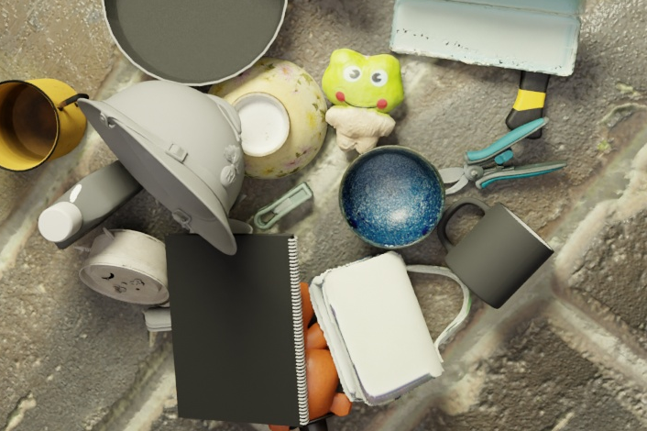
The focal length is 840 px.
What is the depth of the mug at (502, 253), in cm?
92.1
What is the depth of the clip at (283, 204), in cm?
96.6
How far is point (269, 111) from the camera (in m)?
0.908
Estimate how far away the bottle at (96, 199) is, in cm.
92.0
